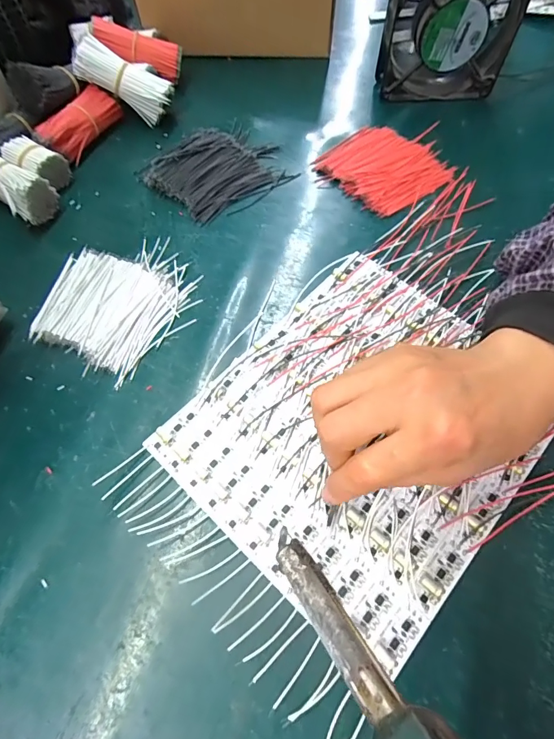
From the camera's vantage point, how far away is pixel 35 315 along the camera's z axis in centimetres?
32.4

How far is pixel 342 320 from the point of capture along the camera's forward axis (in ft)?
1.035

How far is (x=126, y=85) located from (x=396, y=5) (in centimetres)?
27.1

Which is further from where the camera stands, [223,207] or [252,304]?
[223,207]

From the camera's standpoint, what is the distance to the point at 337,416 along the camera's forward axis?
0.655 ft

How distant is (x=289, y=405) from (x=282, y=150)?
27.5cm

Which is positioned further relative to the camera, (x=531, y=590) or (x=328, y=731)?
(x=531, y=590)

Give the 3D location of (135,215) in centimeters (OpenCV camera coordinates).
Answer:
(-12.9, -14.0, 37.3)

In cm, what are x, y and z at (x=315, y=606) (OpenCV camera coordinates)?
(1.6, 10.0, 17.4)

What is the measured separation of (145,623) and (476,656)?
0.181 m

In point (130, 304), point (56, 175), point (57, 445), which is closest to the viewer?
point (57, 445)

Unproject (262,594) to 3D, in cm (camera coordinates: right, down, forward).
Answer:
(-0.8, 12.6, 22.9)

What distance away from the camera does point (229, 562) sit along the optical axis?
0.239 metres

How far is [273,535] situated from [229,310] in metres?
0.170

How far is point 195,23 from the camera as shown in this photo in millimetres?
460

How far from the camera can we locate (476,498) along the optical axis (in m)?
0.256

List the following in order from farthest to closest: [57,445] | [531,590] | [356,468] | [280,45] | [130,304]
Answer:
1. [280,45]
2. [130,304]
3. [57,445]
4. [531,590]
5. [356,468]

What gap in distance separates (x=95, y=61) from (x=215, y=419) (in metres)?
0.376

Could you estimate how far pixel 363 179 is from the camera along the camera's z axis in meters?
0.377

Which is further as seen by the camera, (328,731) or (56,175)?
(56,175)

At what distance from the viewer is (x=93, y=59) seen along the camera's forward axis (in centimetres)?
39.4

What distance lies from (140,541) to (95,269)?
0.705ft

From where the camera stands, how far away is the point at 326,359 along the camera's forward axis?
30.3 centimetres
